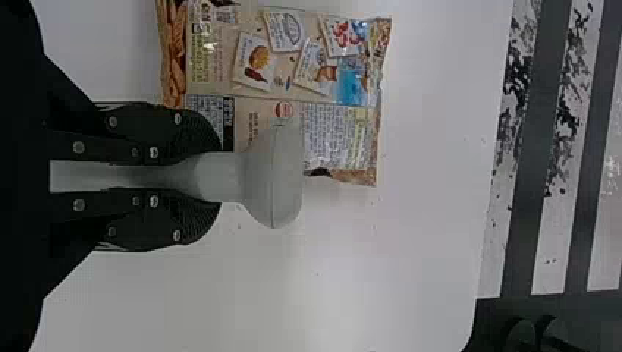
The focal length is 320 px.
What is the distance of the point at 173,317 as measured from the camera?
28.4 centimetres

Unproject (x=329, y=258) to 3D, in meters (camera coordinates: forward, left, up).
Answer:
(0.356, -0.015, -0.094)

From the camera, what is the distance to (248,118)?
0.25 meters

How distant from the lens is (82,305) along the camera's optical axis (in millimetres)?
252

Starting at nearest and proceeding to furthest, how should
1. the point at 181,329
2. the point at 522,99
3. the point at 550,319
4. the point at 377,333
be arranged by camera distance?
the point at 181,329 < the point at 377,333 < the point at 522,99 < the point at 550,319

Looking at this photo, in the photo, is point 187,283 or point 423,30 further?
point 423,30

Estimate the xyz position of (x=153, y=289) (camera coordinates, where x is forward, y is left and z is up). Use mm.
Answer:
(275, 141, -100)

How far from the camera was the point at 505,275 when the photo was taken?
1.80 metres

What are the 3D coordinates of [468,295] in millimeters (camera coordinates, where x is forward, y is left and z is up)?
(473, -228, -181)

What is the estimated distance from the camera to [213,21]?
0.789ft

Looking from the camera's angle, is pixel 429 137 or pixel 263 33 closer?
pixel 263 33

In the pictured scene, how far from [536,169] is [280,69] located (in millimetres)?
2116

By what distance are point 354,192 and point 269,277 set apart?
0.434 ft

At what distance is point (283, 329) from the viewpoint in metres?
0.34

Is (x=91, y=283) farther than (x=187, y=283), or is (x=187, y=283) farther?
(x=187, y=283)

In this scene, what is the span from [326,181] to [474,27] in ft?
1.05

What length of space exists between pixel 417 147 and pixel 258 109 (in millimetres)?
234

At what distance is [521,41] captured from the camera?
176.3 cm

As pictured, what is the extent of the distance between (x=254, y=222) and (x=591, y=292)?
301.1cm

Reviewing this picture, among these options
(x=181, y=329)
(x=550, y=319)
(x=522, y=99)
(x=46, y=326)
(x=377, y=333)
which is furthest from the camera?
(x=550, y=319)

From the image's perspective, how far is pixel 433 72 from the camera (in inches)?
16.43

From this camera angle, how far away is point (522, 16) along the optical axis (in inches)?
69.12

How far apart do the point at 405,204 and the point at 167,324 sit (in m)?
0.29
